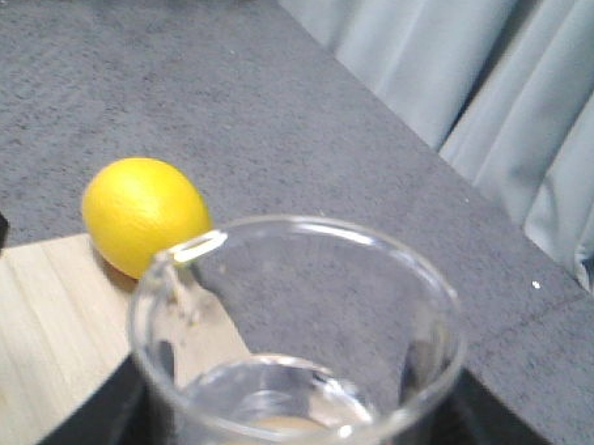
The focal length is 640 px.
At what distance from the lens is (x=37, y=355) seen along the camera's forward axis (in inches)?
12.88

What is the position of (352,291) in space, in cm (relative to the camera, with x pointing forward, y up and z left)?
(11.7, -1.3, -1.0)

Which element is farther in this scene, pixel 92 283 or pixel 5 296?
pixel 92 283

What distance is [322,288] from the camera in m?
0.12

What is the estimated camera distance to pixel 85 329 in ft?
1.14

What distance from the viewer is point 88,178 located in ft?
1.52

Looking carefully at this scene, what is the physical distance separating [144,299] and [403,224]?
46.8 cm

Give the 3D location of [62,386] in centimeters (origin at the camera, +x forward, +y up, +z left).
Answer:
(31.9, -8.1, 11.6)

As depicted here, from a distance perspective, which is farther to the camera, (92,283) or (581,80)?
(581,80)

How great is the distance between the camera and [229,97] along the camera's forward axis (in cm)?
61.4

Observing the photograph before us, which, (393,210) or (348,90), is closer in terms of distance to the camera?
(393,210)

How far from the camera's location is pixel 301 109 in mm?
644

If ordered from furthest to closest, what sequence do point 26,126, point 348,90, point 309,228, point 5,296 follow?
1. point 348,90
2. point 26,126
3. point 5,296
4. point 309,228

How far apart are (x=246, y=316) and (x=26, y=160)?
1.273ft

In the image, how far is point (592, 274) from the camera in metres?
0.57

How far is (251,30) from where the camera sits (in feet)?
2.42

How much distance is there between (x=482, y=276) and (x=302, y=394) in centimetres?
43.9

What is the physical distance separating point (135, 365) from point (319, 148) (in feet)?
1.67

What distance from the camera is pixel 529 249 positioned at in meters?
0.59

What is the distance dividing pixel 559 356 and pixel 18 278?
388mm

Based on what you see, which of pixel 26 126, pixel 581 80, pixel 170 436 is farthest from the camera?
pixel 581 80

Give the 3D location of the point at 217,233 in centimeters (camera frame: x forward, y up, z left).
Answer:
(11.1, -0.2, 1.4)

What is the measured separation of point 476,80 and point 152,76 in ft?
1.05
